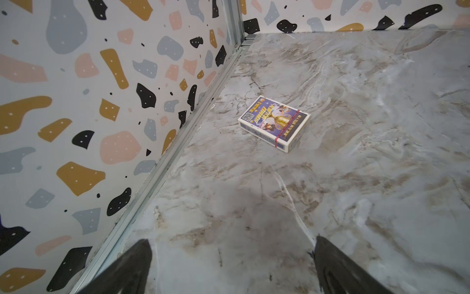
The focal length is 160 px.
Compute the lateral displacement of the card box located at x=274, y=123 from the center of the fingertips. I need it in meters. 0.061 meters to the right.
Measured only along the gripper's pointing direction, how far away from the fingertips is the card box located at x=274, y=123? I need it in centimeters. 16.6 centimeters.
